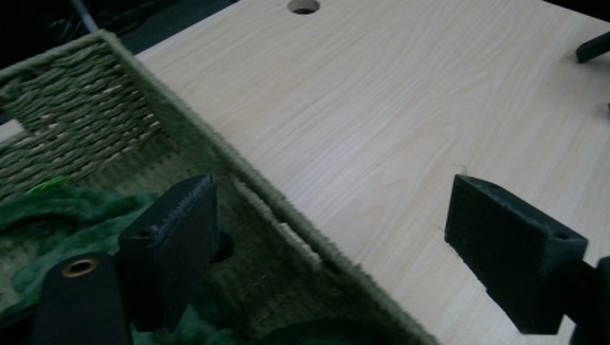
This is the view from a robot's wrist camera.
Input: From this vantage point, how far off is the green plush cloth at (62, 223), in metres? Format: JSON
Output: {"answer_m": 0.239}
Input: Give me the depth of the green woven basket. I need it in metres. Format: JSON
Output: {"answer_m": 0.258}
